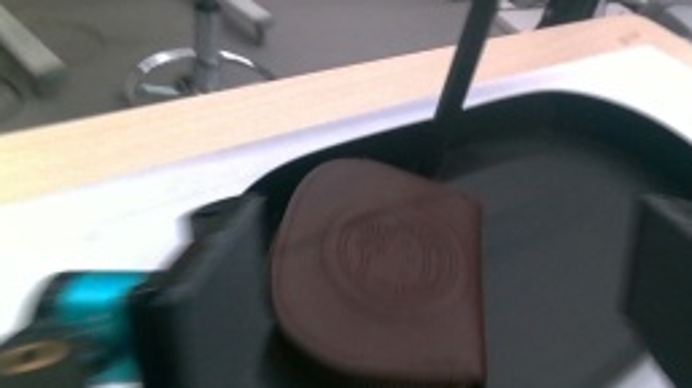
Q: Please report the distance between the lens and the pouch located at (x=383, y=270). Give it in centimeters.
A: Looks like 22.5cm.
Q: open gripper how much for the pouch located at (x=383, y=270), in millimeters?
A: Around 83mm across.
